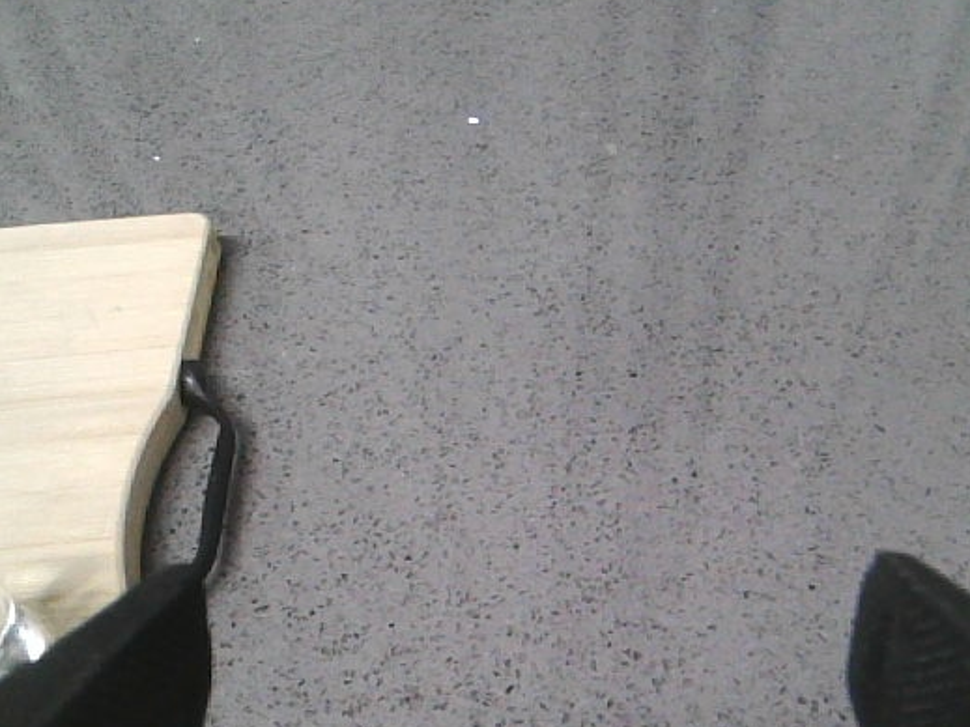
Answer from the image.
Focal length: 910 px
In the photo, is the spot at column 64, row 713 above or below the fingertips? Below.
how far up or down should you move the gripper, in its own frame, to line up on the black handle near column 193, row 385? 0.049 m down.
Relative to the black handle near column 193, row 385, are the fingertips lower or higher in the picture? Lower.
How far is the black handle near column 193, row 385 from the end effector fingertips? ~0.251 m.
